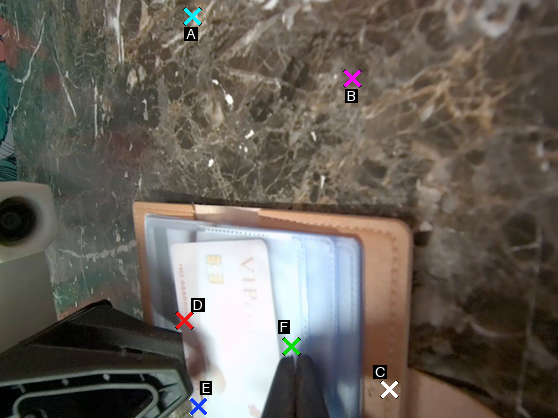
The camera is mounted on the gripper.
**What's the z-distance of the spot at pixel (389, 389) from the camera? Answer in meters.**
0.07

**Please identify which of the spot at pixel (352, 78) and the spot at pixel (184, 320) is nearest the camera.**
spot at pixel (352, 78)

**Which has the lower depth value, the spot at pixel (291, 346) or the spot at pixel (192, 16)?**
spot at pixel (291, 346)

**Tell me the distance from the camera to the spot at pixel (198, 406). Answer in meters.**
0.12

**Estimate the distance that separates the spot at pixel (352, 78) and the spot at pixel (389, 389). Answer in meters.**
0.09

